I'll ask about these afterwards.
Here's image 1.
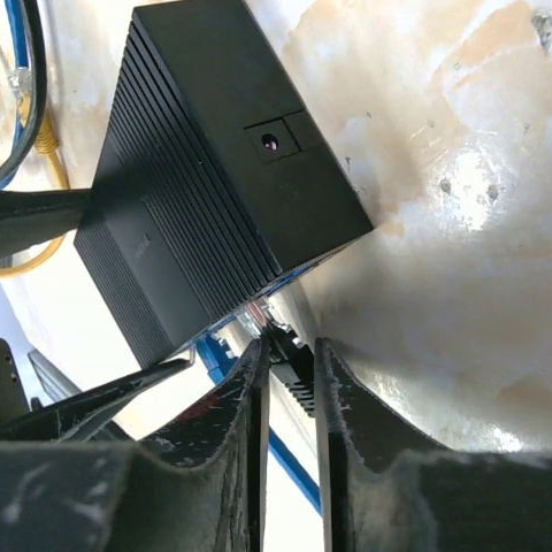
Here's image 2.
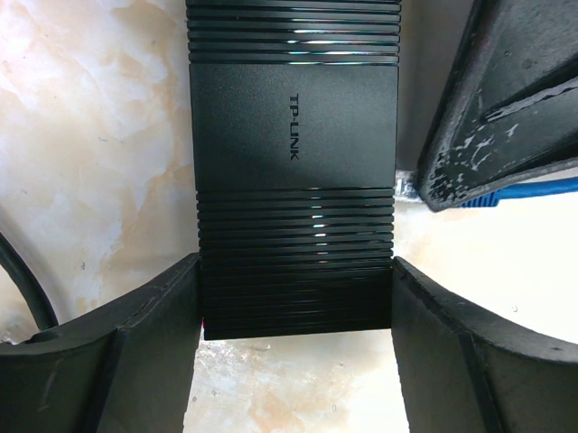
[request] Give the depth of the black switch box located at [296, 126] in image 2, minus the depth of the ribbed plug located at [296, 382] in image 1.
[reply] -0.026 m
